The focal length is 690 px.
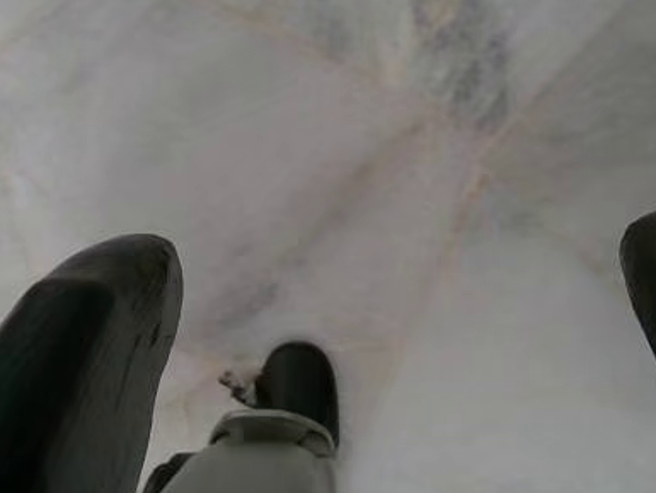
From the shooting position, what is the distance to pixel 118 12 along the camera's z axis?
629 mm

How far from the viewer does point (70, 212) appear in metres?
0.635

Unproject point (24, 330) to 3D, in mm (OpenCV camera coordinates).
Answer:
(-29, 8, 66)

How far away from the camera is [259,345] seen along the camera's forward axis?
0.635 metres

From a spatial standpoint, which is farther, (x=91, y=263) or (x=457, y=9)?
(x=457, y=9)

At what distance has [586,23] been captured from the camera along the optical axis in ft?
2.068

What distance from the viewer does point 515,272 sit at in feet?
2.073

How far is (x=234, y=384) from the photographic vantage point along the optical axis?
635mm

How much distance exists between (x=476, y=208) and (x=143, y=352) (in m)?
0.570

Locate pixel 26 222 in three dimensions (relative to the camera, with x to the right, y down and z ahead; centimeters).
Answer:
(-28.3, -2.3, 63.5)

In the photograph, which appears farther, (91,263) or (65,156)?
(65,156)

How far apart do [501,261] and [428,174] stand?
0.335ft

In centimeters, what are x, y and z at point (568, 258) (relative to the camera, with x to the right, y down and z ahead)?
(21.4, 1.0, 63.2)

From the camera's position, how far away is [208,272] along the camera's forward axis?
0.634m

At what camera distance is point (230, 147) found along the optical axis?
632 millimetres

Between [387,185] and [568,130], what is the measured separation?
17.0 cm

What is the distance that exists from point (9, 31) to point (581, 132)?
0.537m

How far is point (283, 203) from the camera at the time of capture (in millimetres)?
632

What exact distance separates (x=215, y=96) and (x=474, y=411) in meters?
0.371

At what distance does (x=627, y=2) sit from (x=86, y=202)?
1.734ft

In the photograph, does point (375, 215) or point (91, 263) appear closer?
point (91, 263)
